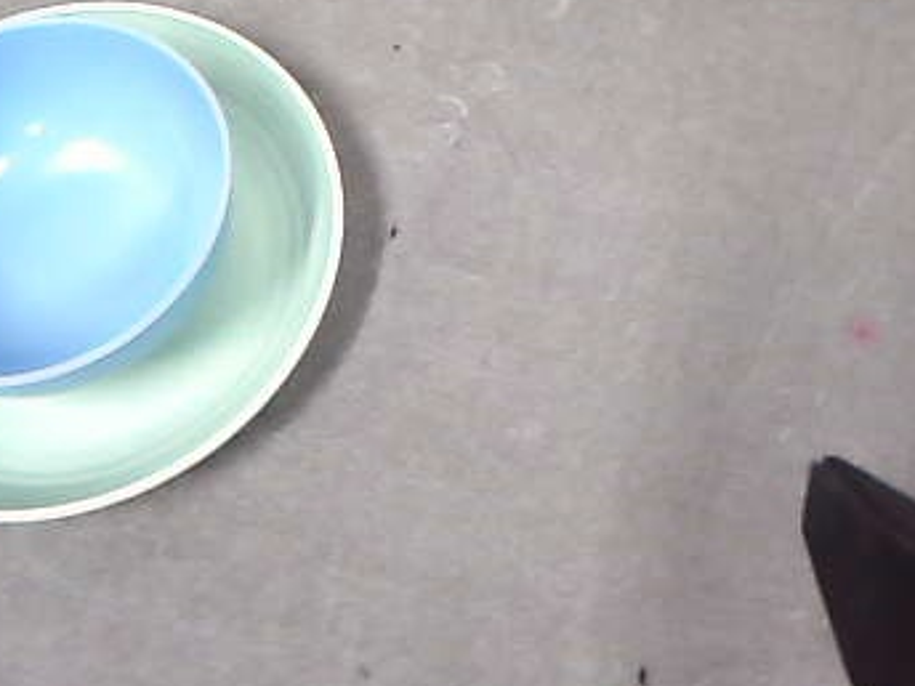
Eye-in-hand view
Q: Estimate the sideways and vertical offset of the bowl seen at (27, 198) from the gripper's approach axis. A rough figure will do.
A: Left: 127 mm and down: 86 mm
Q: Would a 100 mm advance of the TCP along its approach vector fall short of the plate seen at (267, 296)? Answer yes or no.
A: Yes
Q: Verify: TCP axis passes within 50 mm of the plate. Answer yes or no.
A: No
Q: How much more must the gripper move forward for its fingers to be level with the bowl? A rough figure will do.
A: About 318 mm
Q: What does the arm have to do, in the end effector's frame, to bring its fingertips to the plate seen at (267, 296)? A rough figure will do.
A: Left: 35 mm, down: 109 mm and forward: 279 mm
